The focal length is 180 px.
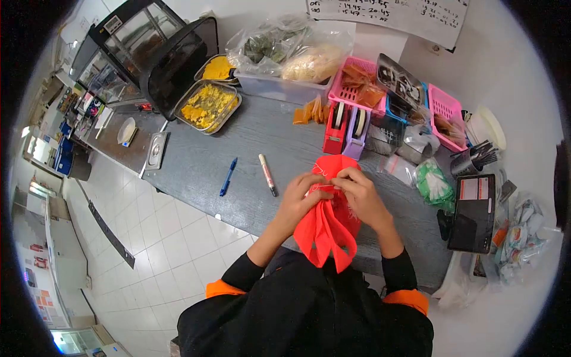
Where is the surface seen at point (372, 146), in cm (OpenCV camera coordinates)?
(27.1, -13.0, 54.2)

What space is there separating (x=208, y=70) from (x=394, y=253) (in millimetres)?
1004

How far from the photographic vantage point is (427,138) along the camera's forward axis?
17.43 inches

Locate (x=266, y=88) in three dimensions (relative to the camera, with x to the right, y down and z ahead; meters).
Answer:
(-0.085, -0.365, 0.611)

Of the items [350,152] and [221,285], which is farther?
[350,152]

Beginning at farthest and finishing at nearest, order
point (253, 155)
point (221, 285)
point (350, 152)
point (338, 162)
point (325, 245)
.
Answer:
point (253, 155), point (350, 152), point (338, 162), point (221, 285), point (325, 245)

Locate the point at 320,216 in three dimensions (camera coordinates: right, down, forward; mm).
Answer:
(48, 47, 278)

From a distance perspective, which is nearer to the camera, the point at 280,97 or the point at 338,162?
the point at 338,162

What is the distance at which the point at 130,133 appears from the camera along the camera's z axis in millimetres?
692

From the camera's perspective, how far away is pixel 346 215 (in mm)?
350

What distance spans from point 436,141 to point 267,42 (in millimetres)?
658

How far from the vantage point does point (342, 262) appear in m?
0.228

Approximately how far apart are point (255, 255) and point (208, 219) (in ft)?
3.955

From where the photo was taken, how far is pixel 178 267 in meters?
1.298

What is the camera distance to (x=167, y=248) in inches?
52.25

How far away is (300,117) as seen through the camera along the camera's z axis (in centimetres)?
59.9

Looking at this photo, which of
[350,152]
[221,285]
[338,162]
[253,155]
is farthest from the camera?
[253,155]

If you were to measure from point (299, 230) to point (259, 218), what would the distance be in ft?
0.967

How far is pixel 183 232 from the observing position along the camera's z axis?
53.59 inches

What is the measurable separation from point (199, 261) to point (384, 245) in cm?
146.5

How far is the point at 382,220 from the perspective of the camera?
0.286m

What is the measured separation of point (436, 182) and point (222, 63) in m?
0.992
